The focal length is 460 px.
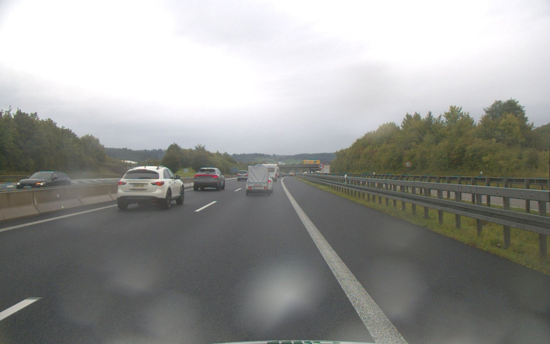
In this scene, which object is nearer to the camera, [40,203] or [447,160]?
[40,203]

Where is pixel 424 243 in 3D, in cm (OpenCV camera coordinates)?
(309, 151, 986)

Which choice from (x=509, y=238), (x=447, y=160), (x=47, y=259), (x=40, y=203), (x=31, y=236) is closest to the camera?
(x=47, y=259)

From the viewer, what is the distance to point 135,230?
462 inches

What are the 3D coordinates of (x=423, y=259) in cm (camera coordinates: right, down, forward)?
(250, 150, 803)

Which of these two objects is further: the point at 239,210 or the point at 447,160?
the point at 447,160

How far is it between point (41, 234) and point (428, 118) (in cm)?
7585

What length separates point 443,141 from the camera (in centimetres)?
6761

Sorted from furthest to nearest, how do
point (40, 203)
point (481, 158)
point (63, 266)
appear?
1. point (481, 158)
2. point (40, 203)
3. point (63, 266)

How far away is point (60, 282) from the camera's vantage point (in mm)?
6312

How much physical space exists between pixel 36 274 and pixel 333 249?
5182 millimetres

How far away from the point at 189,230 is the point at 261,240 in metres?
2.51

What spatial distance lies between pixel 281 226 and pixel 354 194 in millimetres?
17964

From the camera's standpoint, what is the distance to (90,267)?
7.31 meters

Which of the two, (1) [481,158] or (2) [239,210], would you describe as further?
(1) [481,158]

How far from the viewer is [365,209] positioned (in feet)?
61.3

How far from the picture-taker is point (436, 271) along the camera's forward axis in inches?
283

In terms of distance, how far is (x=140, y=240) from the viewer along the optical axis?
10.2m

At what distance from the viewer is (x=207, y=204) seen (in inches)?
811

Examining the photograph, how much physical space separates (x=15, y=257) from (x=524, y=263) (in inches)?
348

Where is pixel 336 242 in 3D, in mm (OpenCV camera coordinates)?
(1248, 1519, 10067)

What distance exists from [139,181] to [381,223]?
8808mm

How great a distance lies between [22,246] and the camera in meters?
9.24
